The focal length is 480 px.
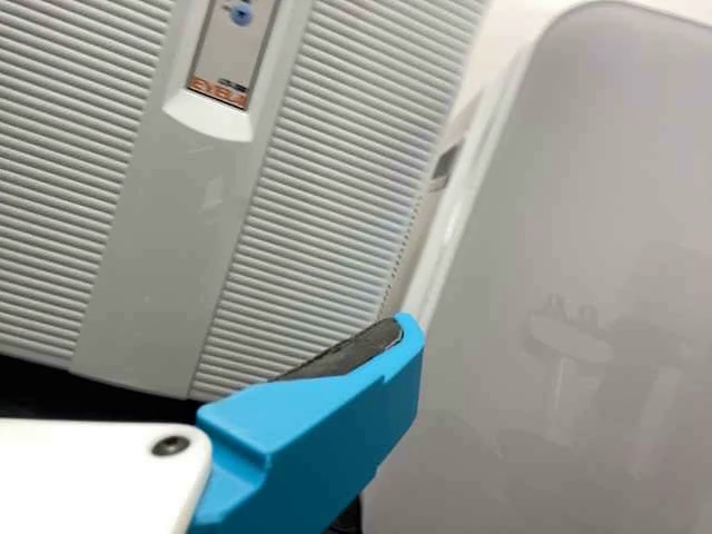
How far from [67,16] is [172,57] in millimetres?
69

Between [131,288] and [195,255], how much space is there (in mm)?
52

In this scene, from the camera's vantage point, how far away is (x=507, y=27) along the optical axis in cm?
36.6

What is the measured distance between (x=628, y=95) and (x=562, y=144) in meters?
0.042

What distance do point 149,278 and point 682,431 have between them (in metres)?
0.363

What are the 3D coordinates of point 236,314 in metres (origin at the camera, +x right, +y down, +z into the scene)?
(-0.093, 0.037, 0.376)

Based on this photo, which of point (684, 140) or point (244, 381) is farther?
point (244, 381)

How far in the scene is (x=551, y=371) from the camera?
0.942 ft

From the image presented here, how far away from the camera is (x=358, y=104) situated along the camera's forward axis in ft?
1.173

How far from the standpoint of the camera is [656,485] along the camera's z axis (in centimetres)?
29.4

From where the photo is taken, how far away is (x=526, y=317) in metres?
0.283

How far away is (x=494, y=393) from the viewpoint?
291mm

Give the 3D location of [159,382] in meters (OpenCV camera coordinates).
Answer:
(-0.153, 0.090, 0.379)

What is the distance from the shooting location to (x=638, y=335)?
0.922 ft

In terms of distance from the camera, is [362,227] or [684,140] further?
[362,227]

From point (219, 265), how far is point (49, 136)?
14.1cm

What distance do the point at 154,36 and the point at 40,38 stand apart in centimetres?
7.2

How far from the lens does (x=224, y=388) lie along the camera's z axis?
15.31 inches

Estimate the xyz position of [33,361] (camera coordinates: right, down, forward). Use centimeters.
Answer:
(-23.8, 7.0, 36.2)

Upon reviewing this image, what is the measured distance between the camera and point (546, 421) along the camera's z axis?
29.2 cm
